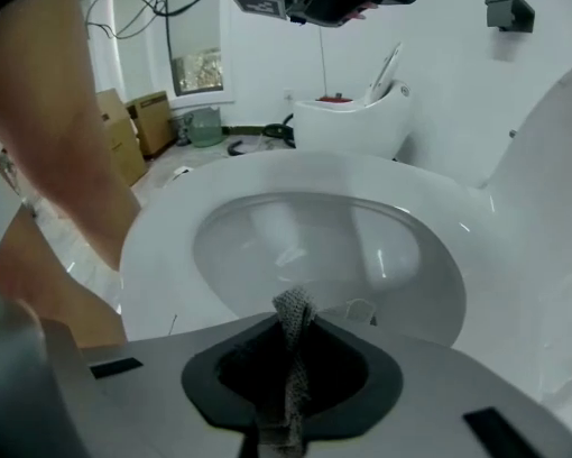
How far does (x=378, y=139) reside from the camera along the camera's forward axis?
76.7 cm

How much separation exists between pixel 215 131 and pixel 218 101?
1.237 ft

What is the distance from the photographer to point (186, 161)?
1284 mm

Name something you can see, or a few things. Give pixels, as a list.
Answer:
- grey cloth [291,378]

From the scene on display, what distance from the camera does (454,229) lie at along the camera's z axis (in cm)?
17.7

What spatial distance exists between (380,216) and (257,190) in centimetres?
18.9

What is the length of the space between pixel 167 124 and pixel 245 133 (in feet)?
2.72

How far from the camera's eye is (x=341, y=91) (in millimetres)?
1244

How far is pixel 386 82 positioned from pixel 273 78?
114.8cm

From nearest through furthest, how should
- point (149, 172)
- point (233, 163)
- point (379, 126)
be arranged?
1. point (233, 163)
2. point (379, 126)
3. point (149, 172)

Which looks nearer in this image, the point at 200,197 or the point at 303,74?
the point at 200,197

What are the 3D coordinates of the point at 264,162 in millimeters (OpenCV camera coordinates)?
(-33, -100, 245)

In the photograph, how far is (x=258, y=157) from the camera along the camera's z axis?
24.7cm

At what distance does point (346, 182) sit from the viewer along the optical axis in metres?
0.24

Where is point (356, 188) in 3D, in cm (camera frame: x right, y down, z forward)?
(10.3, -6.1, 23.5)

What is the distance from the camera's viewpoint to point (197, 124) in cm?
136.7

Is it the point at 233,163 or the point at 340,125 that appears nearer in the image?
the point at 233,163

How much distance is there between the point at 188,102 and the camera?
1520 mm
